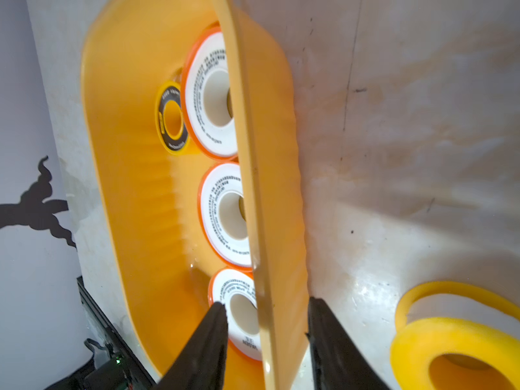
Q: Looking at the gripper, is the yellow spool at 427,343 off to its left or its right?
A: right
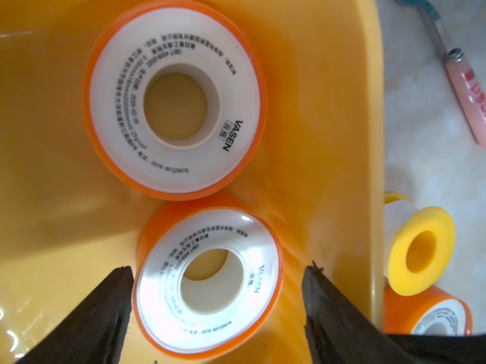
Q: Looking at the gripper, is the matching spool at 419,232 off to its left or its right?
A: right
